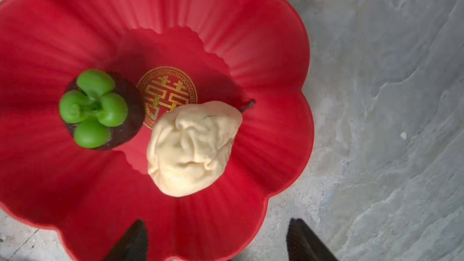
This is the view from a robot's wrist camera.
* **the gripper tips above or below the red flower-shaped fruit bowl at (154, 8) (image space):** below
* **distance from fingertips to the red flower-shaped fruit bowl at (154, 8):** 18.0 centimetres
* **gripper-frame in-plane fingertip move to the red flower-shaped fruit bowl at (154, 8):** 5.4 centimetres left, then 6.4 centimetres up
